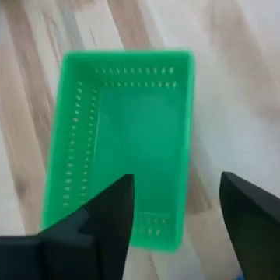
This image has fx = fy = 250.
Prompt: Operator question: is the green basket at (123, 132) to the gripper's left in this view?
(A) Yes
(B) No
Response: A

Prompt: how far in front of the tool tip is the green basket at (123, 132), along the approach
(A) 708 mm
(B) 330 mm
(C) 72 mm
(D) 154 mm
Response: D

